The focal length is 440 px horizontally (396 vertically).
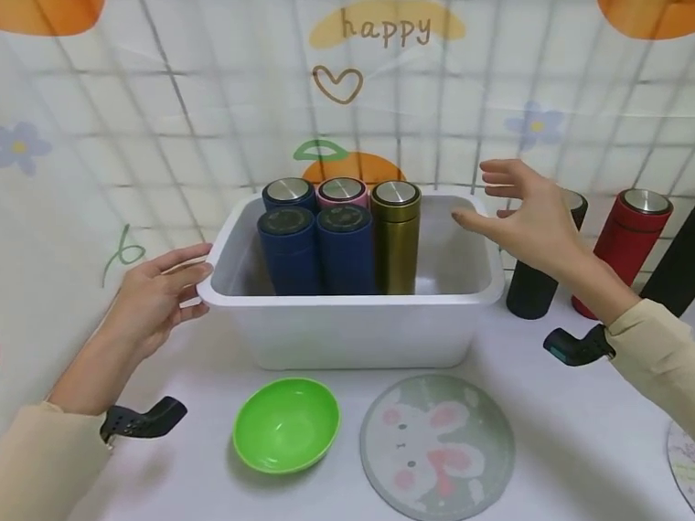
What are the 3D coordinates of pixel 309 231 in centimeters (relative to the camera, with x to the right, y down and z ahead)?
(-4.1, -3.7, 50.2)

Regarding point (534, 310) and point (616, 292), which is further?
point (534, 310)

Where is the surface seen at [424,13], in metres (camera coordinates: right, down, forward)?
(0.077, -0.279, 0.422)

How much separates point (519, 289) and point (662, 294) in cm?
21.1

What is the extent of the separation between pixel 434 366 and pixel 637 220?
1.083 ft

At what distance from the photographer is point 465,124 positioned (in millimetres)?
515

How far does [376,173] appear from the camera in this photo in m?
0.58

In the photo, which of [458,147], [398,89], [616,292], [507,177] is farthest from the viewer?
[458,147]

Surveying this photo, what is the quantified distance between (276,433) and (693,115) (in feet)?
1.99

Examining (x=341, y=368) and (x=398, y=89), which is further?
(x=341, y=368)

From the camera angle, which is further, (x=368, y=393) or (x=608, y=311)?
(x=368, y=393)

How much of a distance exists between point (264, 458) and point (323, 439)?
0.203ft

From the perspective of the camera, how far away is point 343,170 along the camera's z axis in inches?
23.13

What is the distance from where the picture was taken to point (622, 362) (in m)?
0.34

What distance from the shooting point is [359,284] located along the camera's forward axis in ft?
1.91

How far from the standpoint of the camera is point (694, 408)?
0.30m

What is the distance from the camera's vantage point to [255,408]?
0.50 meters

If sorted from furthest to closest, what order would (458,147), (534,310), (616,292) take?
(534,310)
(458,147)
(616,292)

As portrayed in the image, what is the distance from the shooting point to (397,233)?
571 mm

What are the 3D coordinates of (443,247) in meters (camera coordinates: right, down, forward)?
(0.145, -0.021, 0.648)

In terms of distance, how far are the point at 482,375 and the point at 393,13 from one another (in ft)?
1.59

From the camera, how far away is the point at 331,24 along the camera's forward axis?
1.441 ft

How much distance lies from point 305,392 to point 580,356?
0.956 feet
